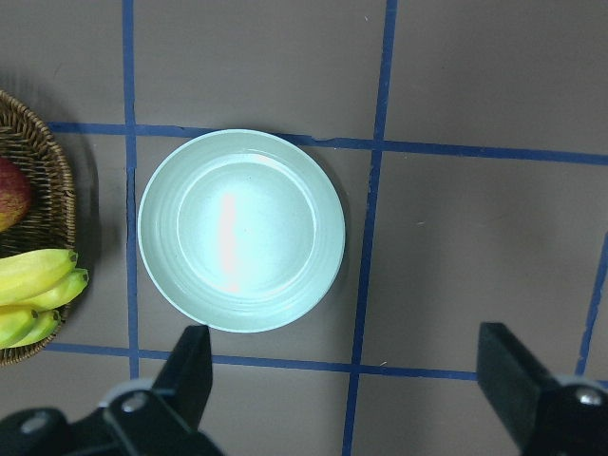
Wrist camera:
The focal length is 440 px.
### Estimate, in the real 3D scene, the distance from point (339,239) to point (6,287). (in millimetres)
Around 286 millimetres.

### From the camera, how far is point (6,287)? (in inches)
About 14.2 inches from the camera.

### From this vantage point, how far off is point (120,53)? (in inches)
It's roughly 16.3 inches from the lens.

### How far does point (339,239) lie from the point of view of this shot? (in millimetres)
I'd say 426 millimetres.

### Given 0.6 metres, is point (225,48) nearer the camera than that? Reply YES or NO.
YES

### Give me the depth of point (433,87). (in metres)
Somewhere near 0.414 metres.

